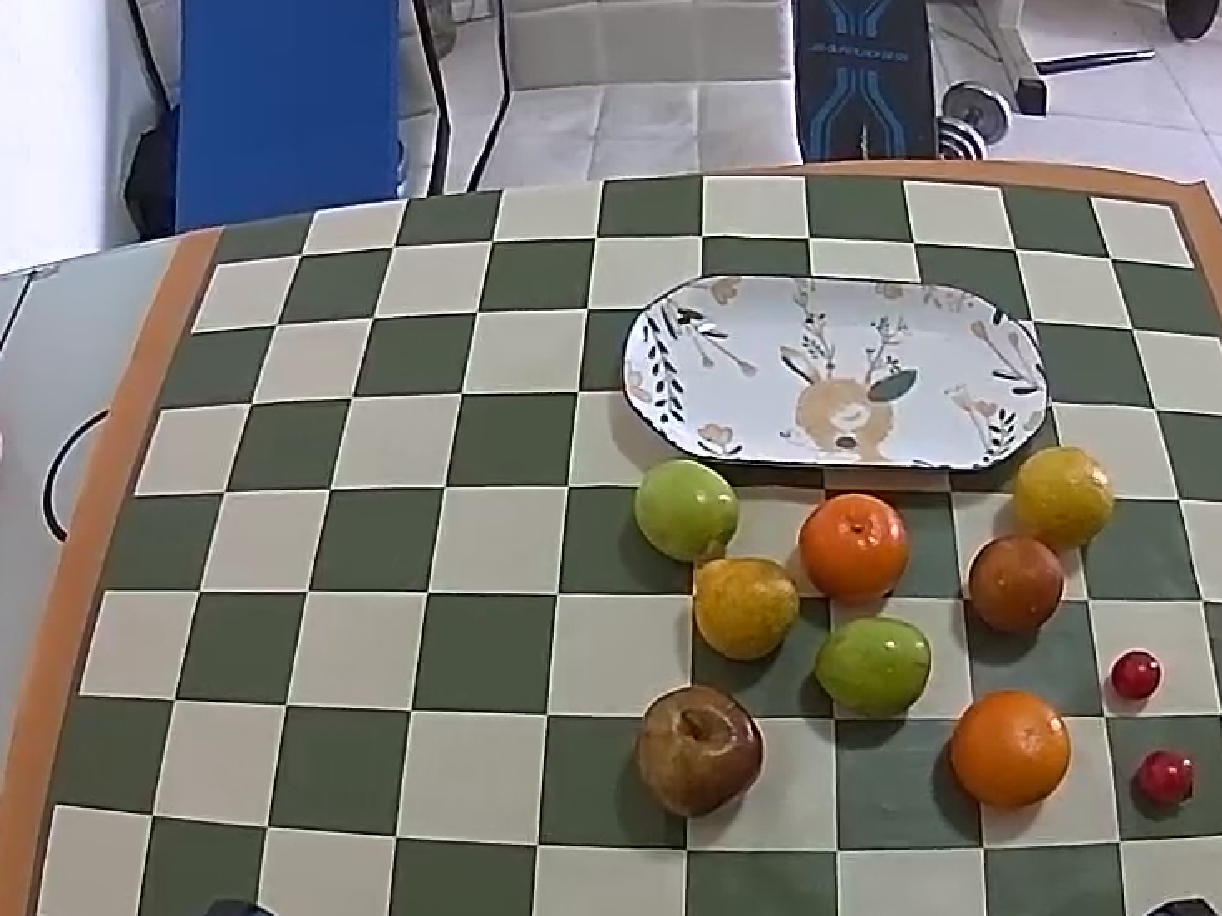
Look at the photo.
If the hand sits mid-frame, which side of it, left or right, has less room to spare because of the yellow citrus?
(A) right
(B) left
A
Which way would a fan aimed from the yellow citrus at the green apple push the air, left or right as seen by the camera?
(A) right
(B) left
B
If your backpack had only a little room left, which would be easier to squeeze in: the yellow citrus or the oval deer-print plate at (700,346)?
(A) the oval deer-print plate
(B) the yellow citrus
B
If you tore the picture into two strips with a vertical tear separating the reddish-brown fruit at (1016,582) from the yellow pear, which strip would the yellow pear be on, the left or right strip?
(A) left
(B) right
A
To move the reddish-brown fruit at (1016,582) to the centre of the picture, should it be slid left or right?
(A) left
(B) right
A
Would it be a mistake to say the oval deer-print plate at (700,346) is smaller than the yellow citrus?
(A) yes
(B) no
A
